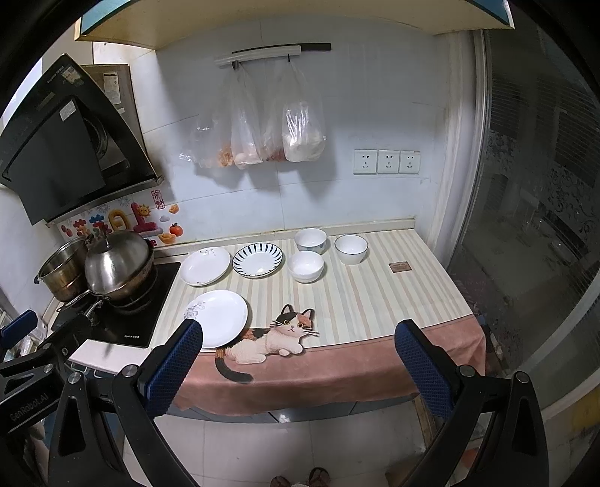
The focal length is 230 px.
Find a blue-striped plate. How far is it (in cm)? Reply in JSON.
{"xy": [257, 259], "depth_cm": 83.7}
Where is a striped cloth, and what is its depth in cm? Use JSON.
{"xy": [375, 300], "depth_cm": 64.6}
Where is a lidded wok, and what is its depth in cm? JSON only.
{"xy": [118, 266], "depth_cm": 56.1}
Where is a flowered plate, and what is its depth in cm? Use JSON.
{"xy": [219, 318], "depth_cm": 63.2}
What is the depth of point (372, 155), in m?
0.72
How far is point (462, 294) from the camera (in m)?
0.74
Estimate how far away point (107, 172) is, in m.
0.56
